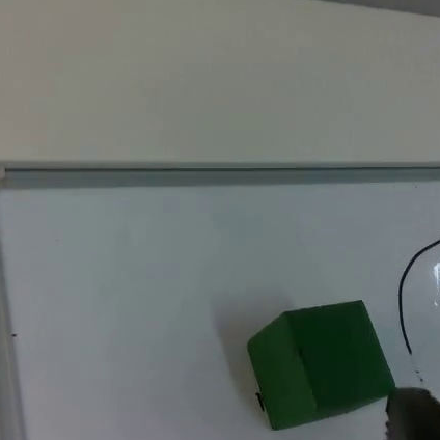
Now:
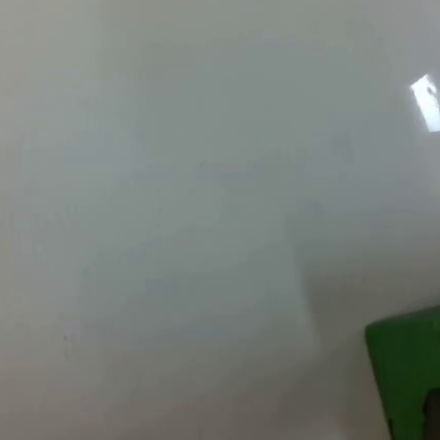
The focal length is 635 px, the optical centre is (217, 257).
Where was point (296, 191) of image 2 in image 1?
[331, 301]
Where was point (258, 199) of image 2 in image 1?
[316, 303]
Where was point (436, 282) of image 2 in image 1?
[395, 344]
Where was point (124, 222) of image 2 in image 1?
[266, 307]
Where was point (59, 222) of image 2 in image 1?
[245, 305]
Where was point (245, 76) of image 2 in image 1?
[309, 256]
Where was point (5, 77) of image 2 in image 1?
[226, 256]
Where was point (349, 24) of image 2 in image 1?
[351, 237]
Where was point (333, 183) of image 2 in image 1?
[347, 299]
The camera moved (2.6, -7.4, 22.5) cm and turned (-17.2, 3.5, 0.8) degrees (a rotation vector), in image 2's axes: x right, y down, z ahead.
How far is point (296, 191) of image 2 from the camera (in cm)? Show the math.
Same point in image 1: (331, 301)
Lens distortion: small
With the camera's turn undone = (331, 301) rotated by (17.2, -3.5, -0.8) degrees = (293, 107)
Parallax in y = 107 − 191 = -84 px
Pixels from centre = 107 − 257 = -150 px
Depth = (focal length × move down − pixels from centre × move ahead) / parallax = (635 × (-7.4) − (-150) × 22.5) / (-84) = (-4699 − (-3375)) / (-84) = -1324 / (-84) = 15.8 cm
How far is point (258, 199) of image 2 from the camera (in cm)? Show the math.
Same point in image 1: (316, 303)
Lens distortion: small
With the camera's turn undone = (316, 303) rotated by (17.2, -3.5, -0.8) degrees = (277, 109)
Parallax in y = 109 − 199 = -90 px
Pixels from centre = 109 − 257 = -148 px
Depth = (focal length × move down − pixels from centre × move ahead) / parallax = (635 × (-7.4) − (-148) × 22.5) / (-90) = (-4699 − (-3330)) / (-90) = -1369 / (-90) = 15.2 cm
